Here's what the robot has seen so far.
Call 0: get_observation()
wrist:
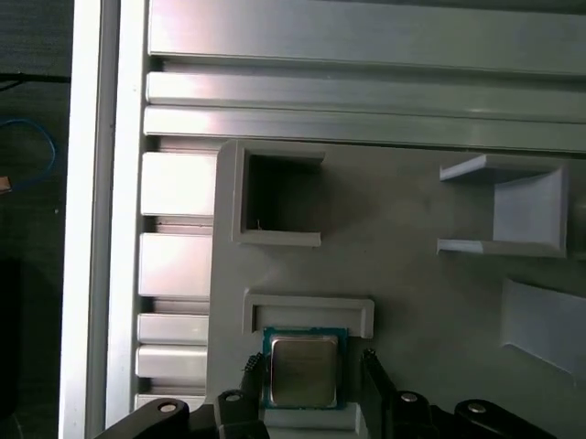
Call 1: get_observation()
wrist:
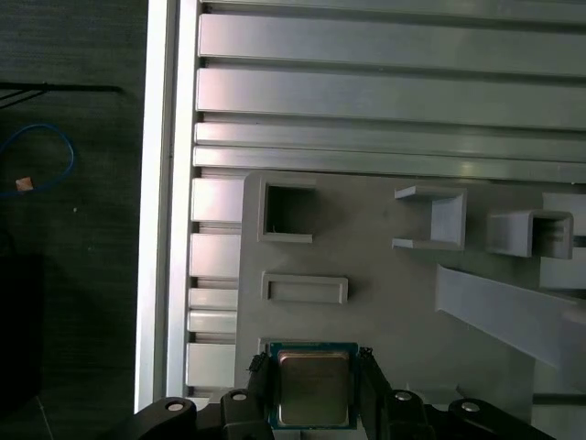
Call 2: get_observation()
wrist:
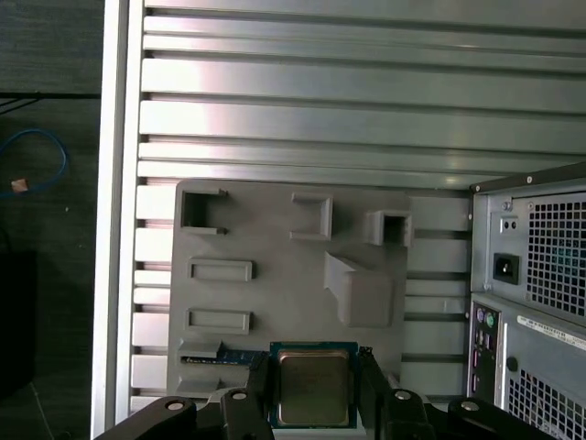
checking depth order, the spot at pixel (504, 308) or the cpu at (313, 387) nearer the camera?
The cpu at (313, 387).
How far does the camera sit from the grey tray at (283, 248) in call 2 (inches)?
Roughly 13.2 in.
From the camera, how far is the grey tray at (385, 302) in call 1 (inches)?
Roughly 10.2 in.
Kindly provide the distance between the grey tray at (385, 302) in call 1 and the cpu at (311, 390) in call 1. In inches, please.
Roughly 5.0 in.
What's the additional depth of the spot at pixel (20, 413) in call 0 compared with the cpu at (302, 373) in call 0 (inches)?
Roughly 33.7 in.
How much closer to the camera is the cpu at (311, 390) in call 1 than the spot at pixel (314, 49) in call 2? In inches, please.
7.7 in.
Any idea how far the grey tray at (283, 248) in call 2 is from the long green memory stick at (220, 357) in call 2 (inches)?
Roughly 4.4 in.
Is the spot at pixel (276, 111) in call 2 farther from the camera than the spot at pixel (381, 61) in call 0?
Yes.
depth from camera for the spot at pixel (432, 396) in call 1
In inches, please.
Roughly 9.8 in.
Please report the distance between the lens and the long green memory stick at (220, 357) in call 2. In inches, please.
Roughly 12.5 in.
